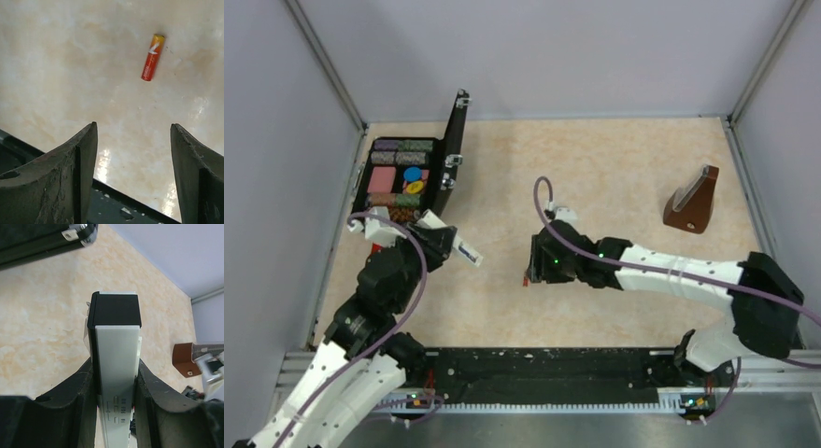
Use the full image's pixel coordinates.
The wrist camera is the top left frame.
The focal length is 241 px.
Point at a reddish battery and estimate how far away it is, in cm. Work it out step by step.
Position in the image: (153, 58)
Edges: (145, 80), (160, 34)
Size in pixels = √((160 − 145)² + (80 − 34)²) = 48 px
Physical size ≈ 4.4 cm
Distance = focal length × physical size / size in pixels = 241 × 4.4 / 48 = 22.1 cm
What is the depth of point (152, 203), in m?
0.272
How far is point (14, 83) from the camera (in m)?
0.313
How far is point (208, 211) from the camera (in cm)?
6.9
